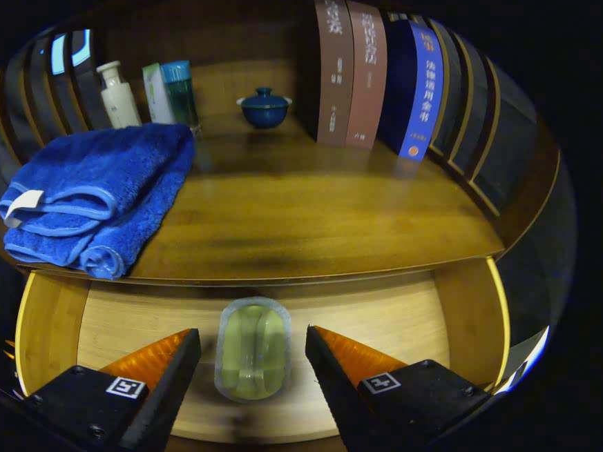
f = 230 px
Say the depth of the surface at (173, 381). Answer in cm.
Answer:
Looks like 6.3 cm.
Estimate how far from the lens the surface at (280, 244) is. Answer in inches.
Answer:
I'd estimate 6.0 in.
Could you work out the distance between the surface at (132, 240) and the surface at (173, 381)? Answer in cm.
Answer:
approx 10.4 cm
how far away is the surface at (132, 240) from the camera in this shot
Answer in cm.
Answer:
About 11.7 cm.
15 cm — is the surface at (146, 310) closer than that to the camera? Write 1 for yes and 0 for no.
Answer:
0
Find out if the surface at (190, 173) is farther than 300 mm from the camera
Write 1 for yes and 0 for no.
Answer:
0
